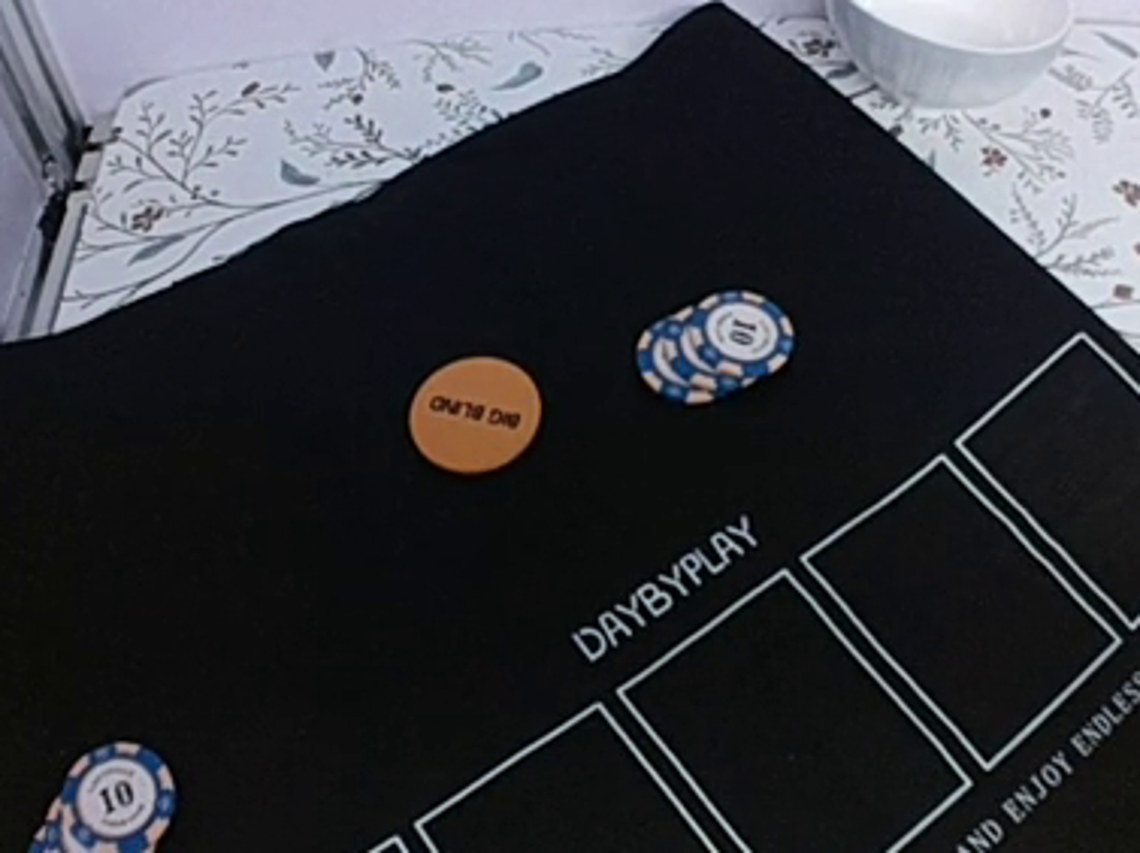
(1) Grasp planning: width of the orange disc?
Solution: 4.7 centimetres
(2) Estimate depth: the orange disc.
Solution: 37.2 centimetres
